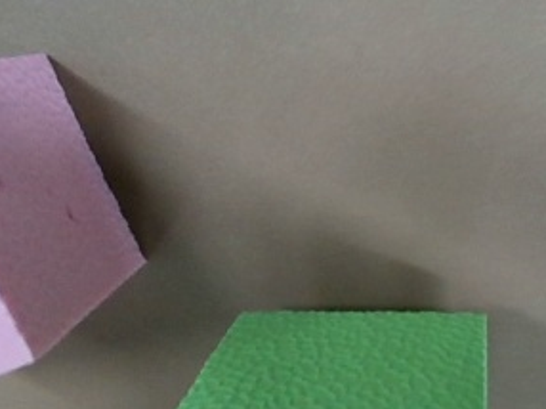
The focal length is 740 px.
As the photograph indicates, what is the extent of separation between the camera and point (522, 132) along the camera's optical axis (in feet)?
0.582

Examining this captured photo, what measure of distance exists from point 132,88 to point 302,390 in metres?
0.094

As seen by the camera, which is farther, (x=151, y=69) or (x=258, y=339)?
(x=151, y=69)

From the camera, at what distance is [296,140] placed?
0.190 m

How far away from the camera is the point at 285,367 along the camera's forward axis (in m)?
0.153

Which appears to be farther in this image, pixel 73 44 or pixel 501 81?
pixel 73 44

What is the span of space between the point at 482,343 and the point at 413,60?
0.230 ft

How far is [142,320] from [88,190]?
1.69 inches

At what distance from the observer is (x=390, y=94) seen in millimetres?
182

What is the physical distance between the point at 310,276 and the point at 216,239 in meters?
0.027

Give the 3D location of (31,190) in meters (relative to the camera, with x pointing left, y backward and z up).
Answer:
(0.052, -0.169, 0.003)

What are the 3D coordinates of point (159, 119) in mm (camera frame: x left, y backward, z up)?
(29, -196, 22)

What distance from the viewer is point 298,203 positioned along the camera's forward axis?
0.195 m

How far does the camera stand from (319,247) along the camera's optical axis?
19.7 centimetres

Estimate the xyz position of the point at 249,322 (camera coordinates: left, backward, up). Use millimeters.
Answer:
(5, -179, -28)

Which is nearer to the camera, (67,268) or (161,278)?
(67,268)

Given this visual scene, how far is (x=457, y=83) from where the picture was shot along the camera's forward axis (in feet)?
0.583

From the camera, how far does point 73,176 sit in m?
0.187

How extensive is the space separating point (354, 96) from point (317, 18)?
21 millimetres

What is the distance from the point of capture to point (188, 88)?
0.193m

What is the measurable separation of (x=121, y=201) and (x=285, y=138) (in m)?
0.048
